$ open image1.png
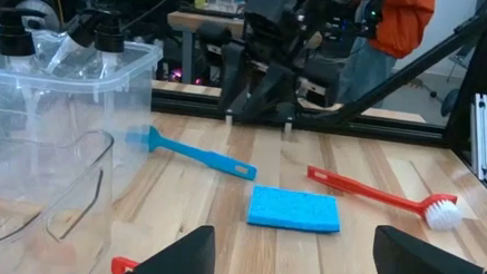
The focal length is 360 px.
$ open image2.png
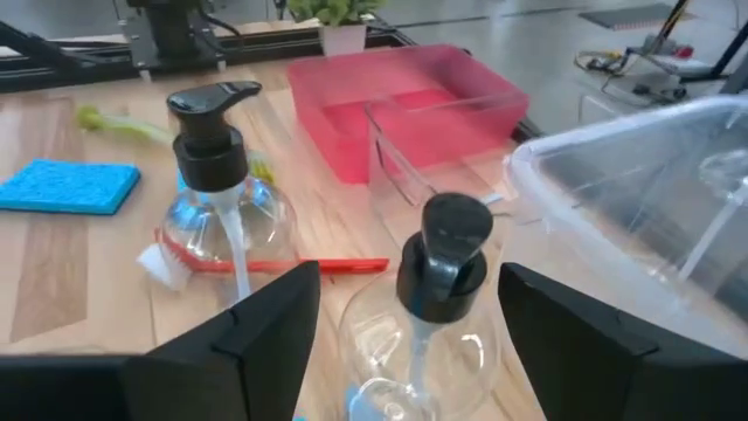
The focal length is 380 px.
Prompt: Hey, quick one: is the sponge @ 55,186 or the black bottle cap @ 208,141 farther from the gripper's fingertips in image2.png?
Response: The sponge

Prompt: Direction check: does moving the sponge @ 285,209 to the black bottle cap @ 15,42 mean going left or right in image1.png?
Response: Left

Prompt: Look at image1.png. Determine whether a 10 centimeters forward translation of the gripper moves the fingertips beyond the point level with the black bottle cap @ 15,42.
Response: No

